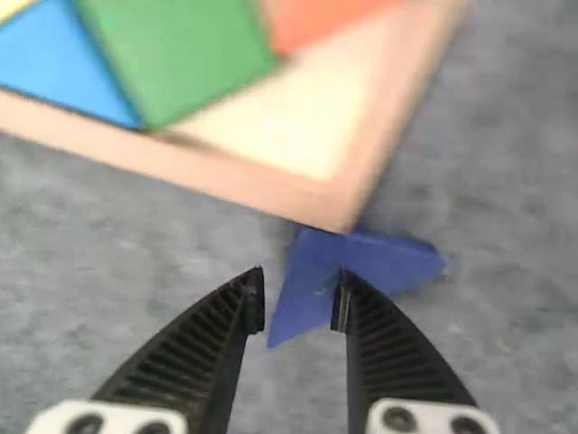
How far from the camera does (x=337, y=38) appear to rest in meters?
0.093

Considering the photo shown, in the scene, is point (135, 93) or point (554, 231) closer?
point (135, 93)

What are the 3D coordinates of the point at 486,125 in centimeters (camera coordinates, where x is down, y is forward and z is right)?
(-2.2, 10.3, 5.1)

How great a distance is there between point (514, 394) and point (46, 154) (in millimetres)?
165

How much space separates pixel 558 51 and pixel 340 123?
0.052 m

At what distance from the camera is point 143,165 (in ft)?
0.330

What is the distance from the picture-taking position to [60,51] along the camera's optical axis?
3.56 inches

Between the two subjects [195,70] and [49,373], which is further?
[49,373]

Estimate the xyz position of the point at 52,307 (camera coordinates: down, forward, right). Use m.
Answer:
(0.030, 0.131, -0.074)

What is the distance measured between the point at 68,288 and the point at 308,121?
0.090 meters

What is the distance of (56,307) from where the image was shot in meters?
0.131

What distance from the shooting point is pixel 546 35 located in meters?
0.094

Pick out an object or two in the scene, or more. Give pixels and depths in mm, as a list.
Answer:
- light blue triangle (45, 63): 92 mm
- green square (172, 54): 88 mm
- tray (227, 176): 102 mm

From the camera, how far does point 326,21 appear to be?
86mm

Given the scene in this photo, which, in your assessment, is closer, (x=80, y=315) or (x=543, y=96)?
(x=543, y=96)

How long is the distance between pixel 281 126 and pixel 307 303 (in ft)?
0.175

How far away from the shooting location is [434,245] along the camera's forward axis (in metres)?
0.118

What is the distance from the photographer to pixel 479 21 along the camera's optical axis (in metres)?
0.093
